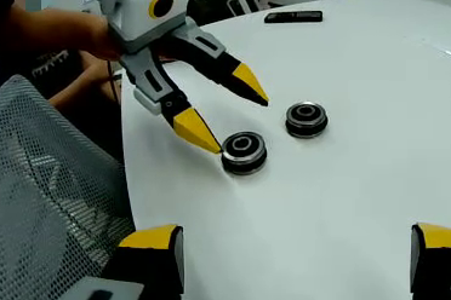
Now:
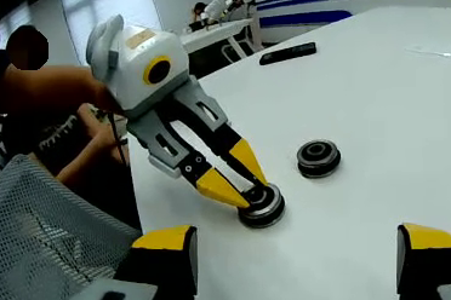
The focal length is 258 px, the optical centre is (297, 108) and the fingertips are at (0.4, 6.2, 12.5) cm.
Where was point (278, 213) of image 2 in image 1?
[259, 164]
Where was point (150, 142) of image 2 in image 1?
[139, 76]
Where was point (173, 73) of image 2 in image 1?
[175, 11]
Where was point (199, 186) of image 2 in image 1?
[175, 123]
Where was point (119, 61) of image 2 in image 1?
out of view
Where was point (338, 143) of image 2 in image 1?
[328, 109]
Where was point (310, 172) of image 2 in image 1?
[297, 131]
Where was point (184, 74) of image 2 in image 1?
[184, 15]
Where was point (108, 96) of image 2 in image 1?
[110, 31]
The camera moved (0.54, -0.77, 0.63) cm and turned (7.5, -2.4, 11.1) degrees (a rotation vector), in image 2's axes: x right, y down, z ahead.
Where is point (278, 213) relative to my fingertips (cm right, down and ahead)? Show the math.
Match in image 1: (259, 164)
Lens distortion: small
Corrected for the turn = (259, 164) rotated by (-7.5, 2.4, -11.1) degrees = (284, 206)
Disparity in y = 206 - 213 = -7 px, too small to triangulate
Estimated depth ~ 20.9 cm
Right of the camera ~ -1.6 cm
Down from the camera ~ 9.1 cm
Offset = (right, down, depth) - fingertips = (-1.6, 9.1, 20.9) - (0.4, 6.2, 12.5) = (-2.0, 2.9, 8.4) cm
Between the fingers? no
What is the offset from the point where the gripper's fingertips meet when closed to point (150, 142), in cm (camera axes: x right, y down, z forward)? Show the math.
Match in image 1: (139, 76)
Lens distortion: too large to triangulate
Estimated depth ~ 19.5 cm
Right of the camera ~ -12.6 cm
Down from the camera ~ 2.9 cm
Offset = (right, down, depth) - fingertips = (-12.6, 2.9, 19.5) - (0.4, 6.2, 12.5) = (-13.0, -3.3, 7.0) cm
Between the fingers? no
